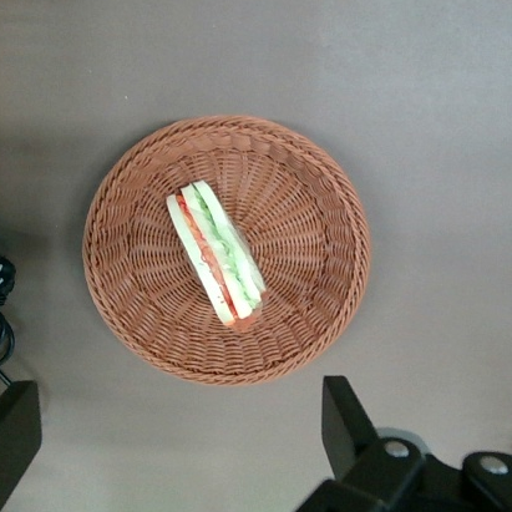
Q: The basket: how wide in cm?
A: 29.0
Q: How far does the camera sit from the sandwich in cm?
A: 45.0
